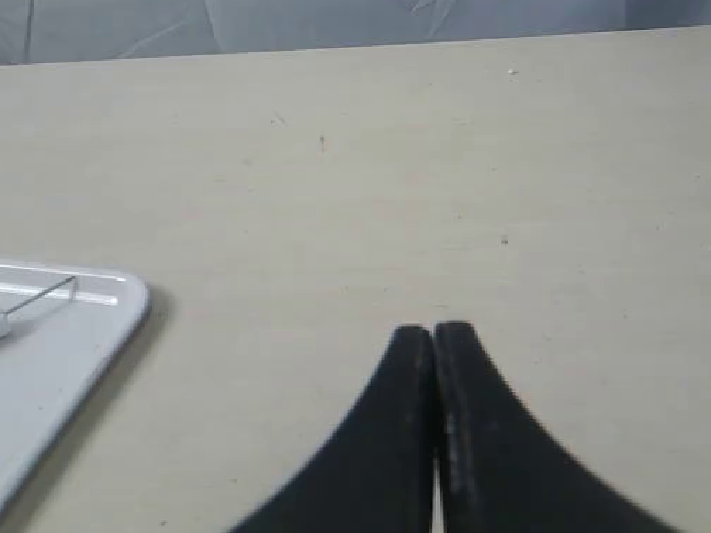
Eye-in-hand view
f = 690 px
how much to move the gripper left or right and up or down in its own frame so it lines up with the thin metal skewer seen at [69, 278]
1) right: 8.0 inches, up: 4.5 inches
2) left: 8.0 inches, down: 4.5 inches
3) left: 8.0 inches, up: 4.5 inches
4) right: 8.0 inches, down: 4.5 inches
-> 2
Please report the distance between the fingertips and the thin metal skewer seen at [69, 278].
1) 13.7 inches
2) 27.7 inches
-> 1
